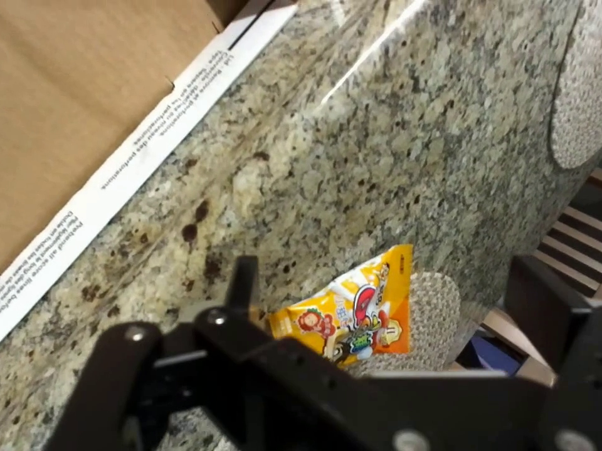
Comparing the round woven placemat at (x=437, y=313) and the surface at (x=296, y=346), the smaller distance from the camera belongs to the surface at (x=296, y=346).
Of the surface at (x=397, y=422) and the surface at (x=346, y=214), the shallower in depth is the surface at (x=397, y=422).
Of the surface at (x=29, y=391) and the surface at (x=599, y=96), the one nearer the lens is the surface at (x=29, y=391).
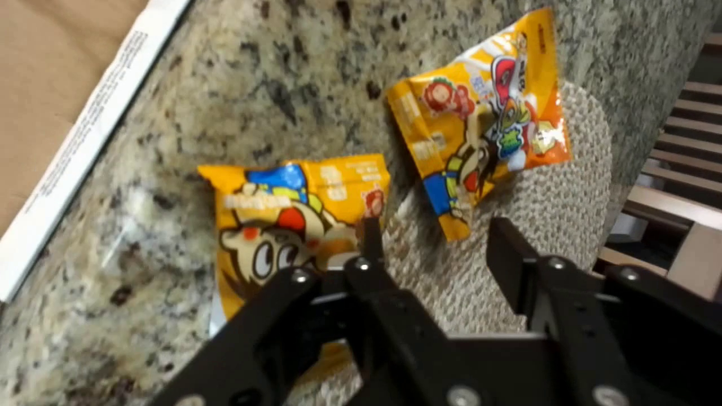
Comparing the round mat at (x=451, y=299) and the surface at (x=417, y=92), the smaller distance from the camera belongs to the surface at (x=417, y=92).
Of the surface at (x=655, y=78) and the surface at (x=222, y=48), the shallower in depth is the surface at (x=222, y=48).
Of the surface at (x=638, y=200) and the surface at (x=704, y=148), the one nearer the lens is the surface at (x=638, y=200).
